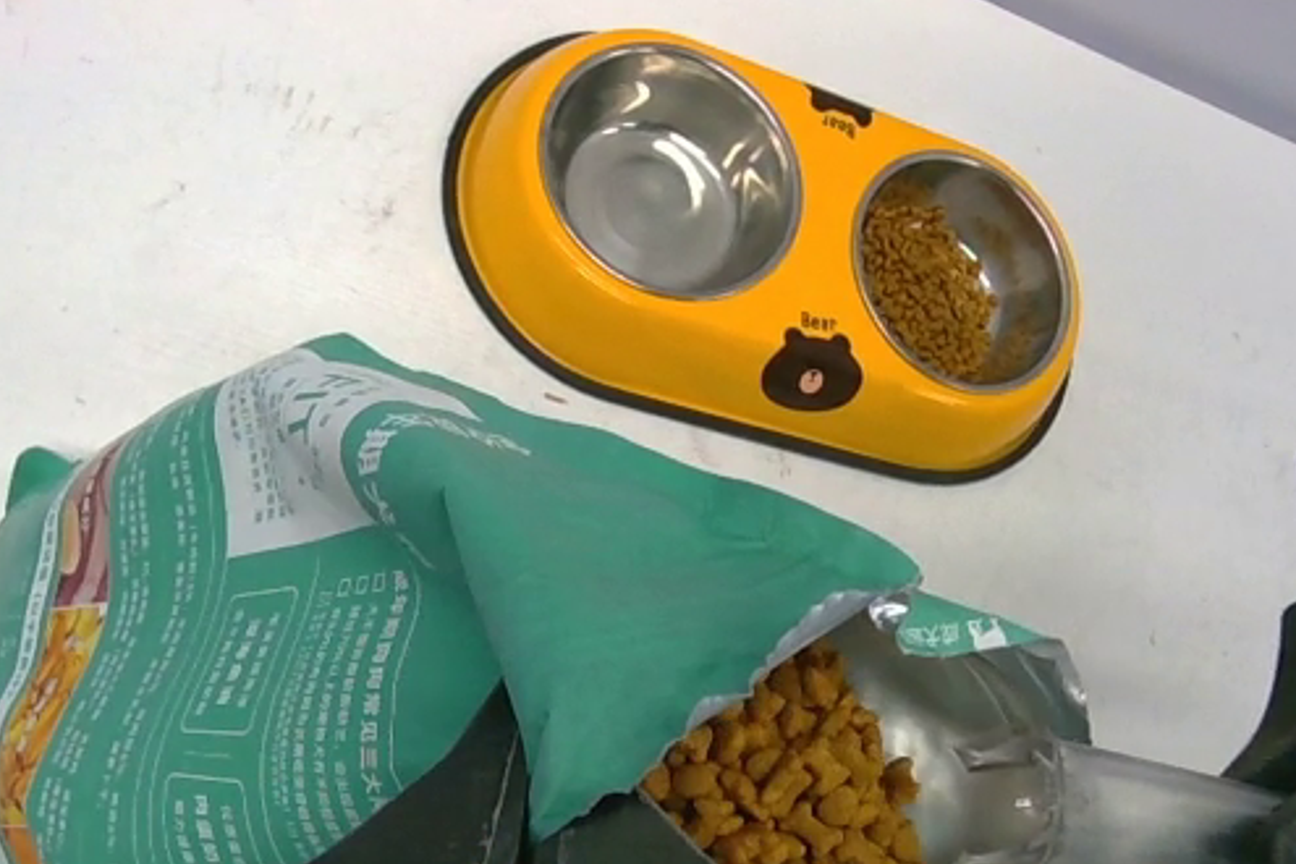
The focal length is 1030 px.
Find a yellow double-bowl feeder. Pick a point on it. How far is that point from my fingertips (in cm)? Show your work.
Where the fingertips would meet: at (551, 704), depth ≈ 14.9 cm
Yellow double-bowl feeder: at (663, 200), depth ≈ 54.7 cm
Ahead = object depth - fingertip depth = 54.7 - 14.9 = 39.8 cm
Right of the fingertips ≈ 4.6 cm
Down from the fingertips ≈ -22.2 cm
Straight-line distance = √(ahead² + right² + down²) = √(39.8² + 4.6² + (-22.2)²) = 45.8 cm
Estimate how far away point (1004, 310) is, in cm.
58.6
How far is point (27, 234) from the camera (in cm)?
45.9
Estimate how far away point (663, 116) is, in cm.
53.9
